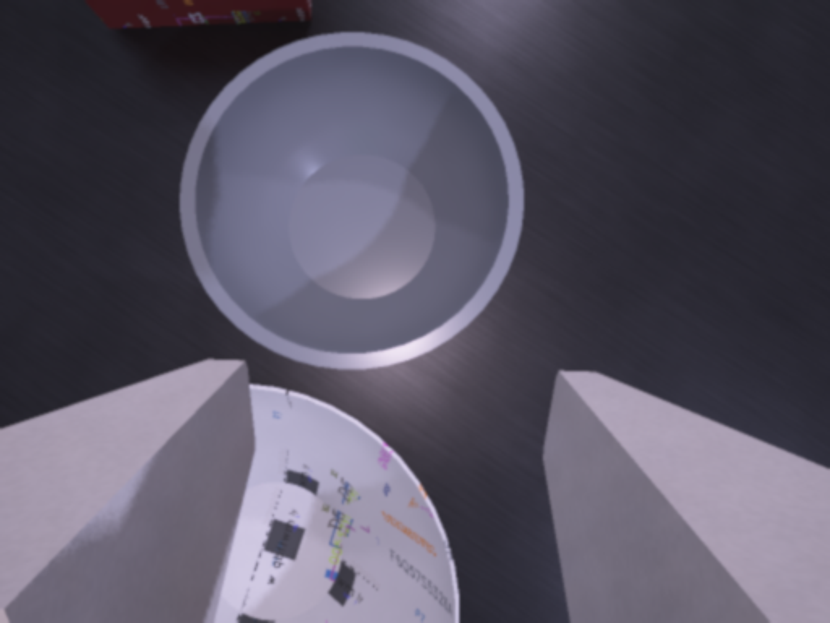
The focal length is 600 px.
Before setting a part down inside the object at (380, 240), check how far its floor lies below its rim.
4.2 cm.
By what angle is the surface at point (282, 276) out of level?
41 degrees.
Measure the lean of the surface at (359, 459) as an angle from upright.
33 degrees.
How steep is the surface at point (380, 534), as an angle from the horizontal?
53 degrees.
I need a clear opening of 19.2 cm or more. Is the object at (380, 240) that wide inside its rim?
No.
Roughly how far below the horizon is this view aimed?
85 degrees.
